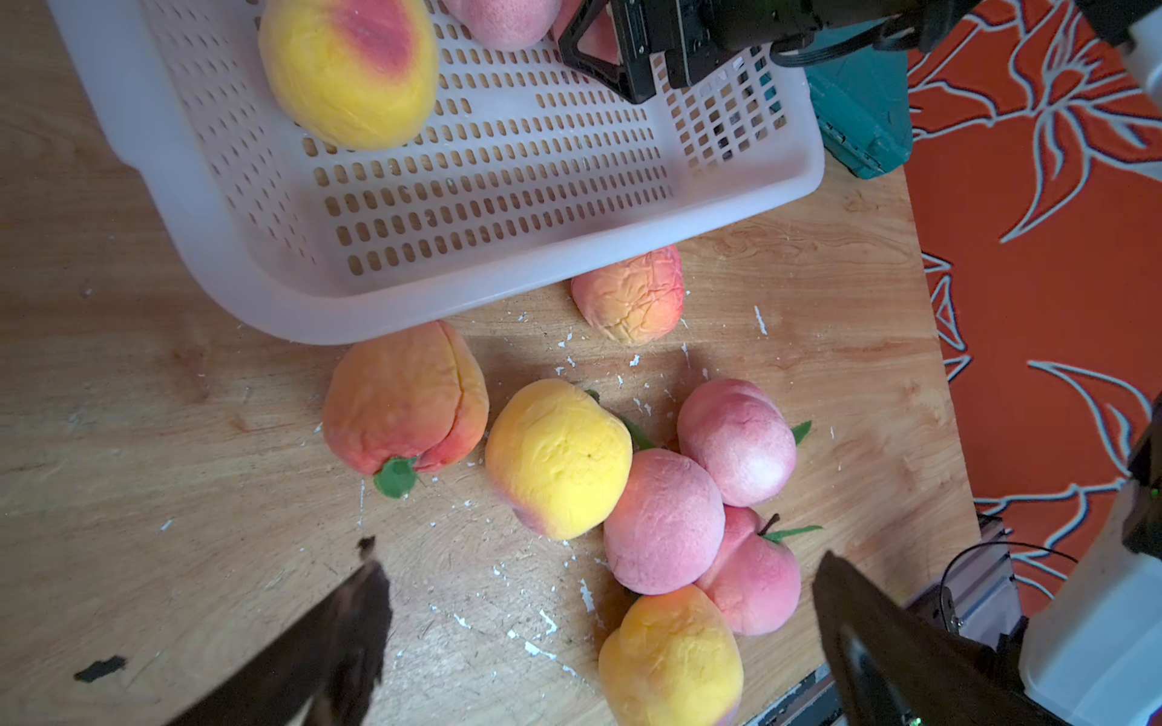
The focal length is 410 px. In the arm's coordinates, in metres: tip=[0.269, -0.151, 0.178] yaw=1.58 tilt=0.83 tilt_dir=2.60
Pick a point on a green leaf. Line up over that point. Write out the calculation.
Green leaf: pixel (397, 477)
Spot straight below the gripper: (446, 500)
Offset right in the image ≈ -0.030 m
Offset up in the image ≈ 0.015 m
Image right, in the arm's axes = (cos(yaw), sin(yaw)) = (cos(1.58), sin(1.58)) = (-0.009, 1.000)
Image up, in the arm's axes = (-sin(yaw), cos(yaw)) = (-1.000, -0.009)
Move = offset right · image right + offset up · image up = -0.030 · (-0.009, 1.000) + 0.015 · (-1.000, -0.009) = (-0.015, -0.030) m
New position = tip + move = (0.269, -0.151) + (-0.015, -0.030) = (0.254, -0.181) m
Length of the move = √((-0.015)² + (-0.030)²) = 0.034 m
Lined up before the move (within 0.02 m)? 0.034 ≥ 0.02, so no
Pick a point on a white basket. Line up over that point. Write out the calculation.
White basket: pixel (546, 179)
Spot straight below the gripper: (446, 500)
Offset right in the image ≈ 0.053 m
Offset up in the image ≈ 0.201 m
Image right, in the arm's axes = (cos(yaw), sin(yaw)) = (cos(1.58), sin(1.58)) = (-0.009, 1.000)
Image up, in the arm's axes = (-sin(yaw), cos(yaw)) = (-1.000, -0.009)
Move = offset right · image right + offset up · image up = 0.053 · (-0.009, 1.000) + 0.201 · (-1.000, -0.009) = (-0.201, 0.051) m
New position = tip + move = (0.269, -0.151) + (-0.201, 0.051) = (0.068, -0.100) m
Length of the move = √((-0.201)² + 0.051²) = 0.207 m
Lined up before the move (within 0.02 m)? 0.207 ≥ 0.02, so no
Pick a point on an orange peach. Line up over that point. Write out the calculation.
Orange peach: pixel (631, 296)
Spot straight below the gripper: (446, 500)
Offset right in the image ≈ 0.087 m
Offset up in the image ≈ 0.110 m
Image right, in the arm's axes = (cos(yaw), sin(yaw)) = (cos(1.58), sin(1.58)) = (-0.009, 1.000)
Image up, in the arm's axes = (-sin(yaw), cos(yaw)) = (-1.000, -0.009)
Move = offset right · image right + offset up · image up = 0.087 · (-0.009, 1.000) + 0.110 · (-1.000, -0.009) = (-0.111, 0.086) m
New position = tip + move = (0.269, -0.151) + (-0.111, 0.086) = (0.158, -0.065) m
Length of the move = √((-0.111)² + 0.086²) = 0.140 m
Lined up before the move (within 0.02 m)? 0.140 ≥ 0.02, so no
